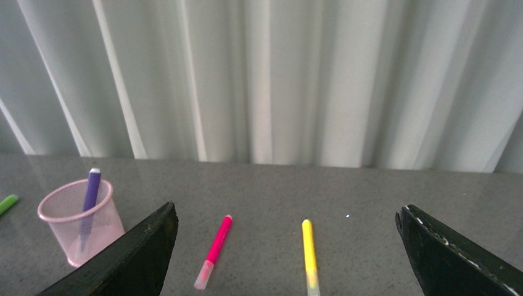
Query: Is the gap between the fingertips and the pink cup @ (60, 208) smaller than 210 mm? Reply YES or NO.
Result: NO
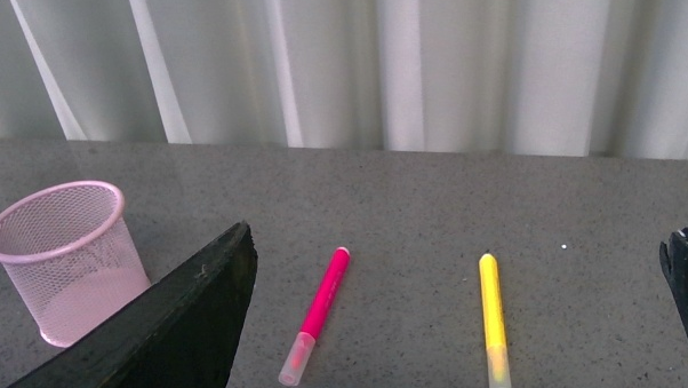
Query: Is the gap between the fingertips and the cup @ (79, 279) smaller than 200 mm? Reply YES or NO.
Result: NO
